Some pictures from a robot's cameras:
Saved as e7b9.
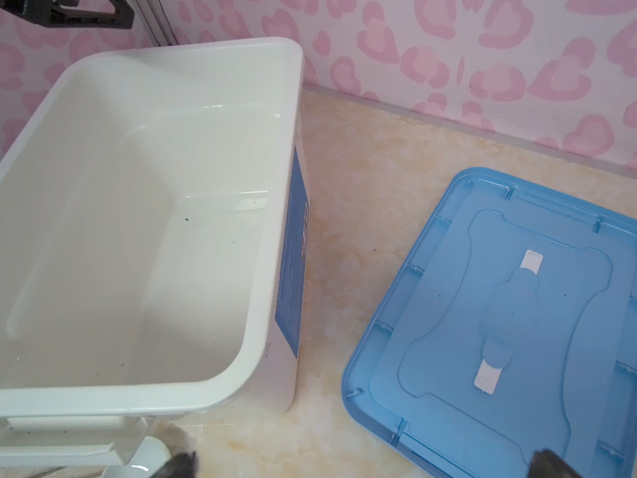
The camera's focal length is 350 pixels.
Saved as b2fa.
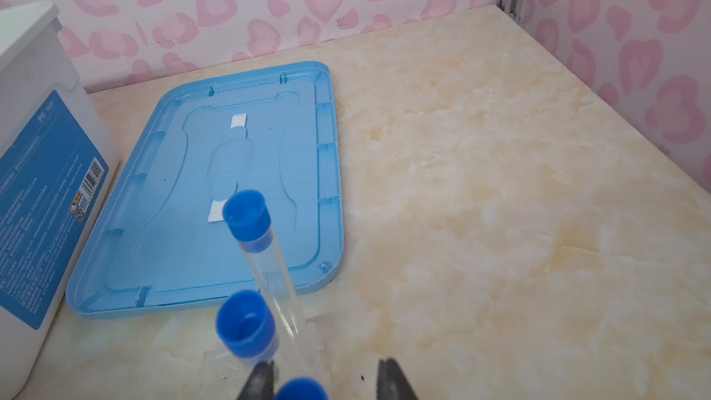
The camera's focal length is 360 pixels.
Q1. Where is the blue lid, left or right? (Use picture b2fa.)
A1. left

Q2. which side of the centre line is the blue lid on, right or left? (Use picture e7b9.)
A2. right

